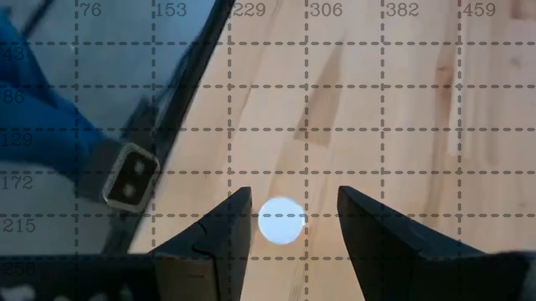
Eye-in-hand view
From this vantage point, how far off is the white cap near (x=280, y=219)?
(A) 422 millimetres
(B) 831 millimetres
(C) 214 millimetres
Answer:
C
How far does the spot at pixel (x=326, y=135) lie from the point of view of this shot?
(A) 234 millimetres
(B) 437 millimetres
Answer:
A
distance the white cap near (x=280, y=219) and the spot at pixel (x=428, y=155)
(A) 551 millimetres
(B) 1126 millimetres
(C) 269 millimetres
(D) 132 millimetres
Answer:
D
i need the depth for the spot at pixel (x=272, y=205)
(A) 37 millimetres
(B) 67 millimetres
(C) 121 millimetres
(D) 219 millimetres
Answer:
D
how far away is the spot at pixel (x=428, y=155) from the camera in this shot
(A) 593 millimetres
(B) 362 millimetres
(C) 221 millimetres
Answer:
C
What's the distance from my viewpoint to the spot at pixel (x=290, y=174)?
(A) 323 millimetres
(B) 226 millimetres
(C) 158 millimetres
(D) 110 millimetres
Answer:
B
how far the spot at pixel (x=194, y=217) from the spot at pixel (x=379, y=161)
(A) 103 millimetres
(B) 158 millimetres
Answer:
B
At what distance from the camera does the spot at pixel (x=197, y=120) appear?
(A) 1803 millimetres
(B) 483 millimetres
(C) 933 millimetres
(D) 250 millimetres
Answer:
D
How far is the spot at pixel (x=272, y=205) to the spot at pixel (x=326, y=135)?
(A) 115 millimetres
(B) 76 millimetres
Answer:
B
